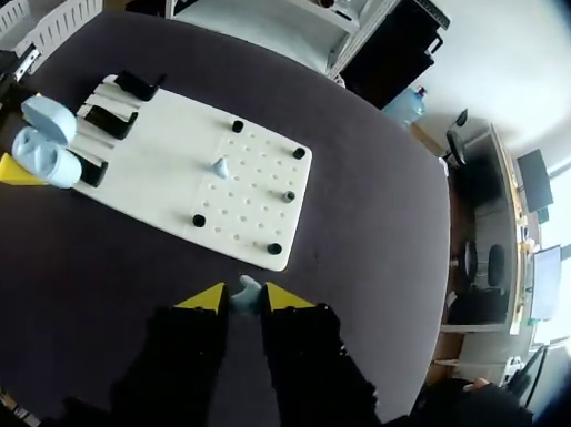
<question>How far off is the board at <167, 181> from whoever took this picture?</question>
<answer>21.3 centimetres</answer>
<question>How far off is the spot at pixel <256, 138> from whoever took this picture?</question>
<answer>26.8 centimetres</answer>
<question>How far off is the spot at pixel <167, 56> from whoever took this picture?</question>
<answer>25.4 centimetres</answer>
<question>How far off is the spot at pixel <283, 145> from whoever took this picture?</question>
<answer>28.1 centimetres</answer>
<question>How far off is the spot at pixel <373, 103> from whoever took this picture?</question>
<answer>150.4 centimetres</answer>
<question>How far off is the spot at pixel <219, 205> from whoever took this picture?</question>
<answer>23.1 centimetres</answer>
